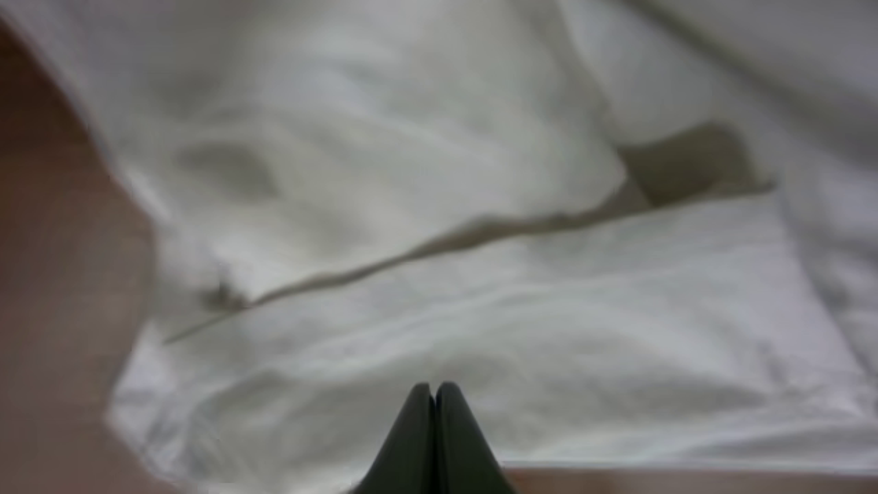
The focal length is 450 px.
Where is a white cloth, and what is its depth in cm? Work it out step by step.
Position in the image: (453, 316)
Edge pixels: (134, 358), (837, 333)
Apparent span = sqrt((837 - 134)^2 + (358 - 333)^2) = 703 px
Actual span: about 24.0 cm
Distance = focal length * actual span / apparent span = 450 * 24.0 / 703 = 15.4 cm
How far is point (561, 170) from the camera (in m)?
0.117
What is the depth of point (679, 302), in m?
0.140
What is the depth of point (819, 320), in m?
0.141
